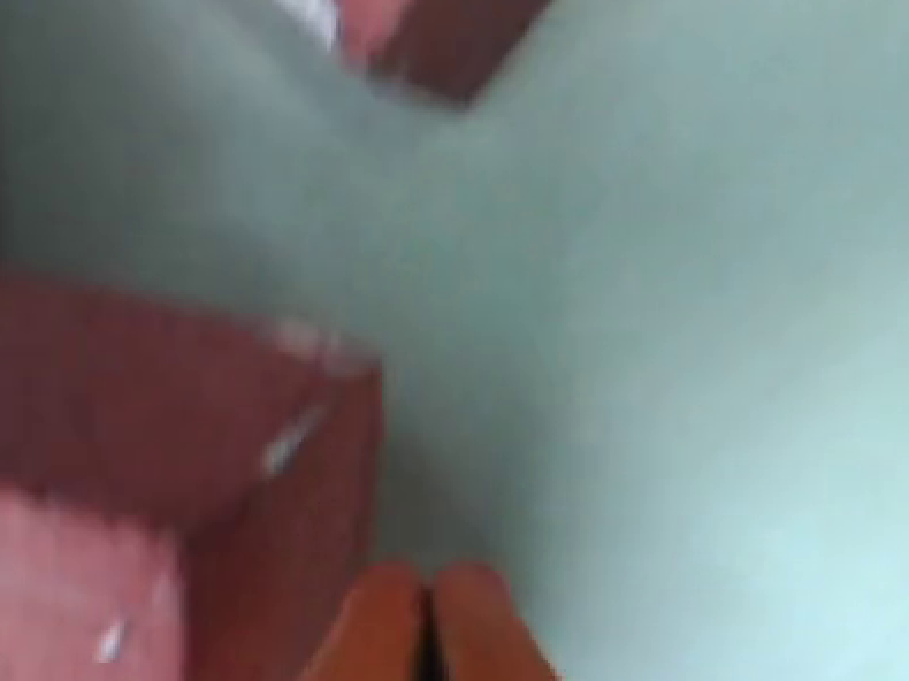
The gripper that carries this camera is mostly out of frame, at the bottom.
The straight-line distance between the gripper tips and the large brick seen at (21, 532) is 4.3 centimetres.
